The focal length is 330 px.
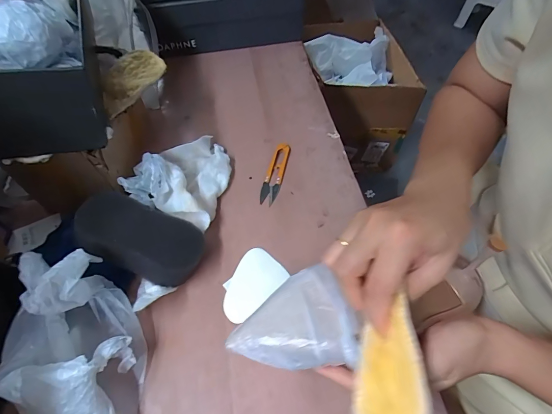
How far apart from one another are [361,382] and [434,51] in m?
2.029

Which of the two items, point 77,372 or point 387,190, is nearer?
point 77,372

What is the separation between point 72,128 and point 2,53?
0.263 ft

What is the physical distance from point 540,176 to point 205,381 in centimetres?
33.4

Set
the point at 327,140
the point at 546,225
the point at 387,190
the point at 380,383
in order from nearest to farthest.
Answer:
the point at 380,383
the point at 546,225
the point at 327,140
the point at 387,190

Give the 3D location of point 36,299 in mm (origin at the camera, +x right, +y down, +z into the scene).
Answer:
(-196, 75, 269)

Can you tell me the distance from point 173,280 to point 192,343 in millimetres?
66

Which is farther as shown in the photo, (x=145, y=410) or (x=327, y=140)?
(x=327, y=140)

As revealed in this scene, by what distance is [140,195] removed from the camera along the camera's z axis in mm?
422

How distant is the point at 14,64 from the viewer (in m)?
0.268

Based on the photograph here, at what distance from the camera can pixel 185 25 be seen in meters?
0.592

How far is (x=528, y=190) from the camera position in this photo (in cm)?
26.6

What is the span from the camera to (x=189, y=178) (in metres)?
0.447

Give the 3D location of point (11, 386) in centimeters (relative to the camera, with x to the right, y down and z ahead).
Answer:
(-22.1, 15.0, 27.5)

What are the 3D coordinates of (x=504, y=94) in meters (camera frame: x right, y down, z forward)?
(0.220, -0.108, 0.316)

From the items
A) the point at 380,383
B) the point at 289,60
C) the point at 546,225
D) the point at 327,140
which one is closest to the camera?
the point at 380,383

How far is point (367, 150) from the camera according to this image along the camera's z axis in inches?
48.09

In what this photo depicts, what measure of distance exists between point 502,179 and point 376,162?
3.324ft

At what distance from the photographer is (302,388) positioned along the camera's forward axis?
0.302 m

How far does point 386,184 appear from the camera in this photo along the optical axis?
116.9 cm

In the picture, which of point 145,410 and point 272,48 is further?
point 272,48

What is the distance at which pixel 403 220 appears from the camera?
0.703 feet

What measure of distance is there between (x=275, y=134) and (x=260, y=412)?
358 mm
